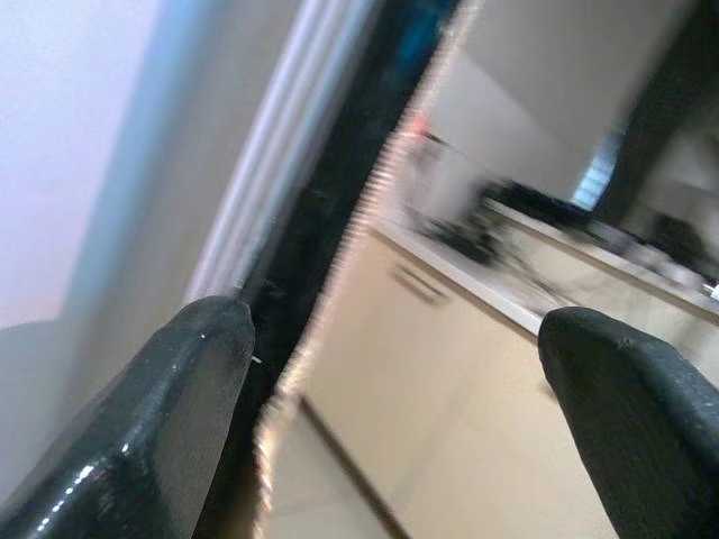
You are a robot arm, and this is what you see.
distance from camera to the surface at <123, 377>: 65 millimetres
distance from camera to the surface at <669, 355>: 71 millimetres
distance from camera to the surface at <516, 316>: 898 millimetres
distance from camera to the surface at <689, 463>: 61 millimetres
